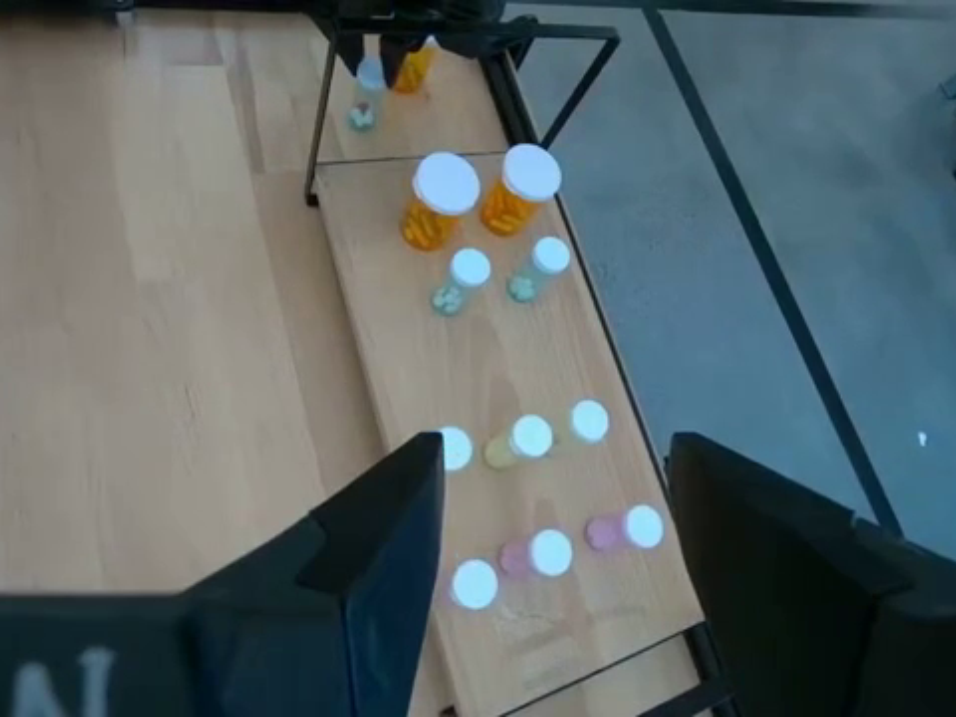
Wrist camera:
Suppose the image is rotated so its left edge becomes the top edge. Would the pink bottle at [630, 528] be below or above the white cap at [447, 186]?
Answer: below
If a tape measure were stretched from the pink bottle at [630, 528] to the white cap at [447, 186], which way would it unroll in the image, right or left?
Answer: left
